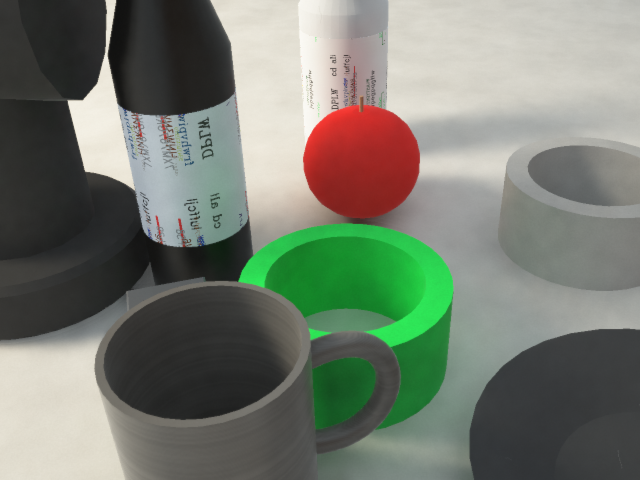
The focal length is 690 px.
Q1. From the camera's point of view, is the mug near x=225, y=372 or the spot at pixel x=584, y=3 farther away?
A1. The spot at pixel x=584, y=3

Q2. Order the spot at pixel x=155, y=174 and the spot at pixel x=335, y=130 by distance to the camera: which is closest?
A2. The spot at pixel x=155, y=174

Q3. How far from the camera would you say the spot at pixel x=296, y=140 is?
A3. 56.9 centimetres

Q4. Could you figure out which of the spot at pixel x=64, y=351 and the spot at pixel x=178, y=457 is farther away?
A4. The spot at pixel x=64, y=351

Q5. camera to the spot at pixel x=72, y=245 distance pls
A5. 38.2 centimetres

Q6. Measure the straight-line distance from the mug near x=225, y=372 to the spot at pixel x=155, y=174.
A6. 11.4 centimetres

